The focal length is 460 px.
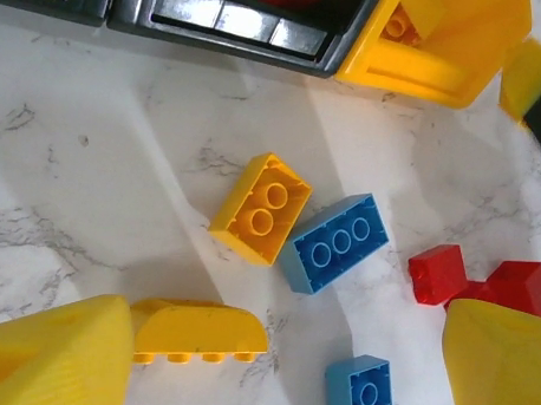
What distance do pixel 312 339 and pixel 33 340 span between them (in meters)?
0.210

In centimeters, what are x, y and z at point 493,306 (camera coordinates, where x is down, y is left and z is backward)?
(2.0, -4.2, -8.7)

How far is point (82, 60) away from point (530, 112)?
193mm

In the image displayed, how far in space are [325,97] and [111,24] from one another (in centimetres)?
13.9

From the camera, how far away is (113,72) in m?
0.216

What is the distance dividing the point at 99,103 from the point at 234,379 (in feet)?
0.495

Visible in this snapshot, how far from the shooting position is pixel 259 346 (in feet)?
0.698

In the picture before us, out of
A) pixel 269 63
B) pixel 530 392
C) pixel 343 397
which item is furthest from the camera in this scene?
pixel 343 397

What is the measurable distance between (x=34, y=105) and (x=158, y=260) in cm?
8.8

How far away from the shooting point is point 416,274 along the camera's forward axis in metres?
0.308

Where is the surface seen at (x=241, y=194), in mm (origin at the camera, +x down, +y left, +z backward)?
(-4, 14, -229)

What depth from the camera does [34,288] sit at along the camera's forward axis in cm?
19.5

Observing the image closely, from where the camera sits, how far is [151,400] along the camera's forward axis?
8.56 inches

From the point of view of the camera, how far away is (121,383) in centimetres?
9.3

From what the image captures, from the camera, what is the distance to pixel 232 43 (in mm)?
215

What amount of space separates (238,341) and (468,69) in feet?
0.746

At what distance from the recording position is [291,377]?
0.849ft

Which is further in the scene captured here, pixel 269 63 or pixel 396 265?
pixel 396 265

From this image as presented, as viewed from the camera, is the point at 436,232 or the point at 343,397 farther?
the point at 436,232

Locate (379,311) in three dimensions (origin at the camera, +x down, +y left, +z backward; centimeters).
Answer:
(6.9, -7.0, -29.7)

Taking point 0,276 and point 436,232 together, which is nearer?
point 0,276

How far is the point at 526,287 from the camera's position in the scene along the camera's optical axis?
0.336 metres

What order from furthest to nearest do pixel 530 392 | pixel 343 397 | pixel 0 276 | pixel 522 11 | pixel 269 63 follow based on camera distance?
pixel 522 11 > pixel 343 397 > pixel 269 63 > pixel 0 276 > pixel 530 392
